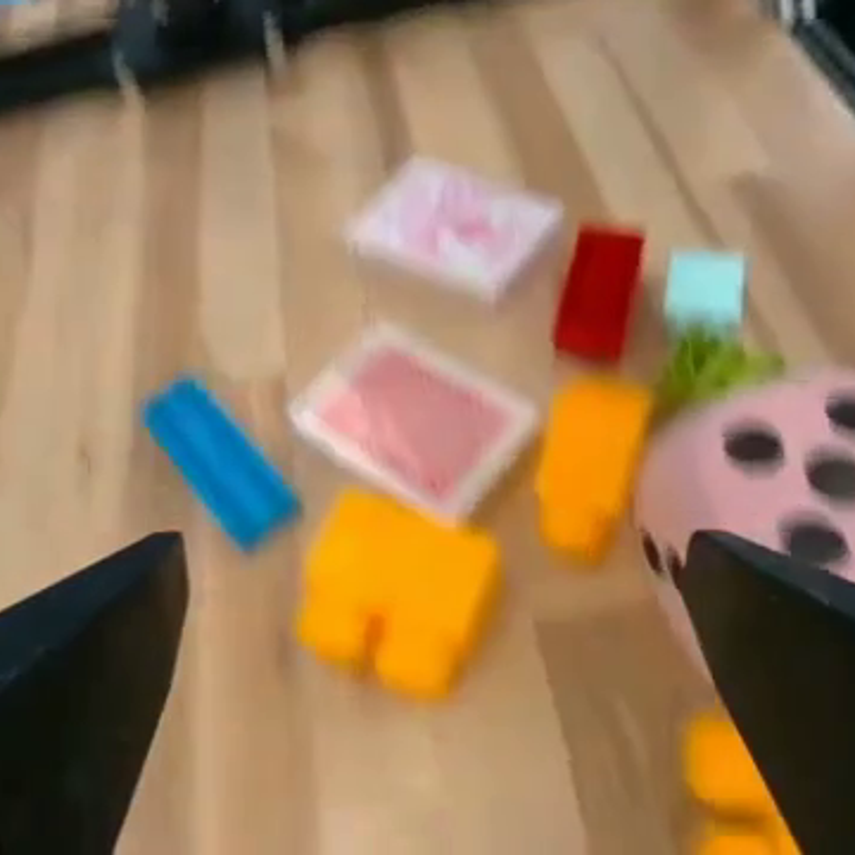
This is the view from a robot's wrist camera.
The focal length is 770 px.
Would a right-to-left scan of this photo reach the blue brick at [243, 490] before the yellow-orange brick at [402, 571]? -> No.
If a vertical line is drawn on the image halfway between the blue brick at [243, 490] and the card at [423, 426], is the blue brick at [243, 490] to its right or left? -> Left.
